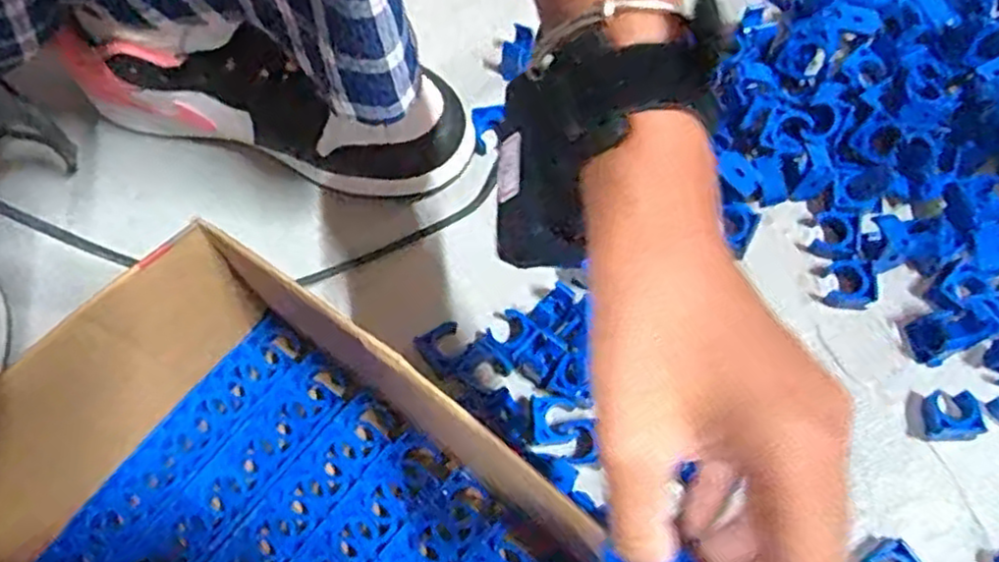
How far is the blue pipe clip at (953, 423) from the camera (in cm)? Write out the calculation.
Edge pixels: (920, 415), (983, 416)
Actual size ≈ 3.5 cm
Size in pixels = √((983 - 920)² + (416 - 415)²) = 63 px
Focal length ≈ 700 px
Depth = focal length × actual size / size in pixels = 700 × 3.5 / 63 = 38.9 cm
